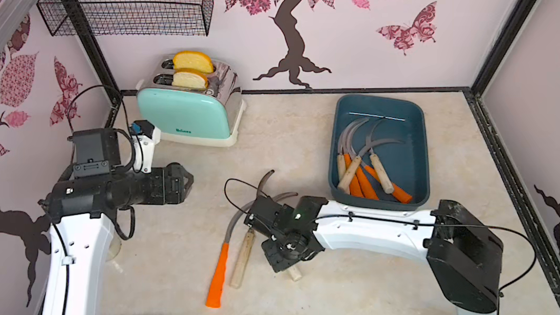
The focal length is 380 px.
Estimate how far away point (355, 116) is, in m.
1.161
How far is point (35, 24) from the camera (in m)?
0.859
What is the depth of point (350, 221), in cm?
56.4
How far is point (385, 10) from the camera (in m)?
1.068
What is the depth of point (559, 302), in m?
0.837
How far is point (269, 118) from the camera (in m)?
1.163
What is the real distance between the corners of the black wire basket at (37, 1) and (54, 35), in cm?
7.9
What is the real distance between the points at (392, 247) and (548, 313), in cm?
56.0
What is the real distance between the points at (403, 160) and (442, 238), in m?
0.537
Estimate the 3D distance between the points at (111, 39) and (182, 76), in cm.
31.9
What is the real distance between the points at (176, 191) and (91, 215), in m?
0.199
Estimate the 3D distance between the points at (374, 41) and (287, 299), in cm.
76.1
